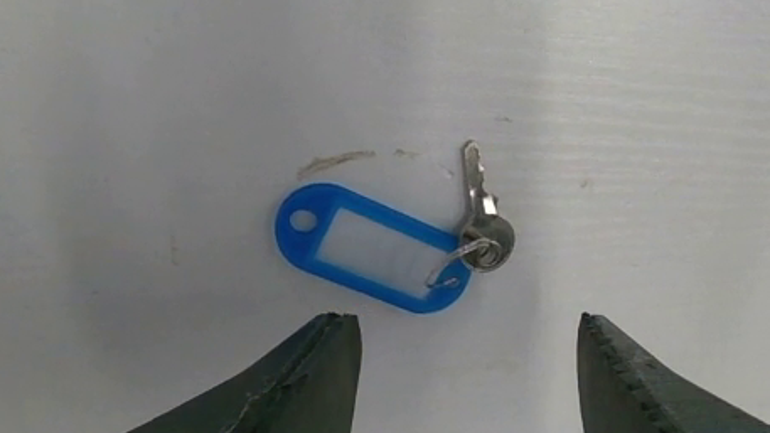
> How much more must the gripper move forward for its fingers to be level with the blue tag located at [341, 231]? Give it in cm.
about 3.1cm
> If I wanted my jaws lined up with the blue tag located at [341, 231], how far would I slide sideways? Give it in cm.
left by 3.0cm
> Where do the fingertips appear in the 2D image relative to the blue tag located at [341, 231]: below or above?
below
